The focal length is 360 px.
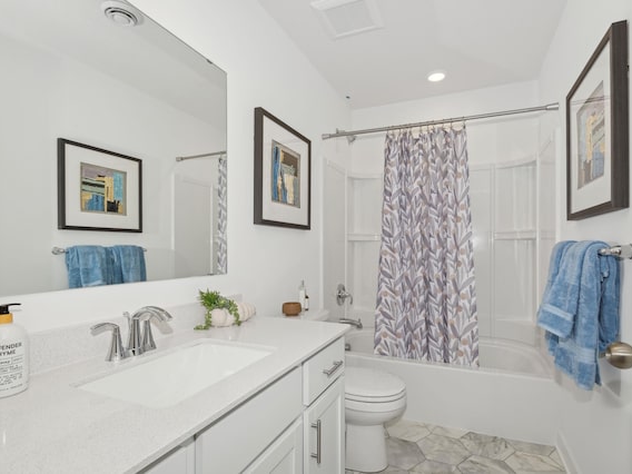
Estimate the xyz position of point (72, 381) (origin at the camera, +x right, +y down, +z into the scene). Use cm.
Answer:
(-59, 35, 87)

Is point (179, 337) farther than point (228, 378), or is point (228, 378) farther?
point (179, 337)

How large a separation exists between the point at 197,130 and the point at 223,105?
8.8 inches

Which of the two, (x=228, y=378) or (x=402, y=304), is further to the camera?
(x=402, y=304)

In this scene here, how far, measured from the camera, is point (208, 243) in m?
1.54

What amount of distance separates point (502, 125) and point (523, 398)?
6.77ft

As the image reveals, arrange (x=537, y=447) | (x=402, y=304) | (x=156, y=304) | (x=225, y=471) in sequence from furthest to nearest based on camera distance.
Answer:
(x=402, y=304)
(x=537, y=447)
(x=156, y=304)
(x=225, y=471)

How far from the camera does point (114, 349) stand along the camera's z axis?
3.38ft

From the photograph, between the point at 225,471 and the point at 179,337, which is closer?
the point at 225,471

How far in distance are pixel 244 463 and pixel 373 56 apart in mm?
2399

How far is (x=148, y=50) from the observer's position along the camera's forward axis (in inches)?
50.4

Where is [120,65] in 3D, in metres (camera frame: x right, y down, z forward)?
(-0.63, -0.56, 1.16)

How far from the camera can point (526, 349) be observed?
2.71 meters

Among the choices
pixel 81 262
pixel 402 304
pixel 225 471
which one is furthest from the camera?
pixel 402 304

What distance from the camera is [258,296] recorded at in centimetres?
187

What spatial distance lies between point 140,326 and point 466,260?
2001mm

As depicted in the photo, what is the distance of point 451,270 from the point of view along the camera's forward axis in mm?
2426

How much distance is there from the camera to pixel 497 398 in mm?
2093

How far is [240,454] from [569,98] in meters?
2.15

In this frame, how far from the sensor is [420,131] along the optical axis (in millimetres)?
2585

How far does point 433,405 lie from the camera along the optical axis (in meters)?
2.25

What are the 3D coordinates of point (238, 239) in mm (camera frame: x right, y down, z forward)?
(-371, 13, 1725)

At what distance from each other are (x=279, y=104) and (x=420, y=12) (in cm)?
91
